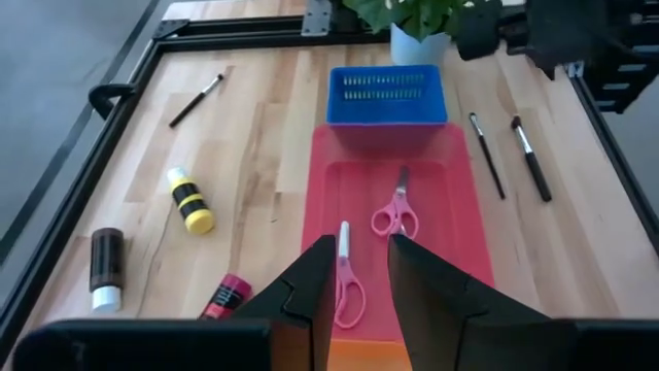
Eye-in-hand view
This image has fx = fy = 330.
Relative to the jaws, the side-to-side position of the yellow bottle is 18 cm left.
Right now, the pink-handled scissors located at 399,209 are 31 cm from the gripper tips.
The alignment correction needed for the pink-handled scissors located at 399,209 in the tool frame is 7 cm right and 11 cm down.
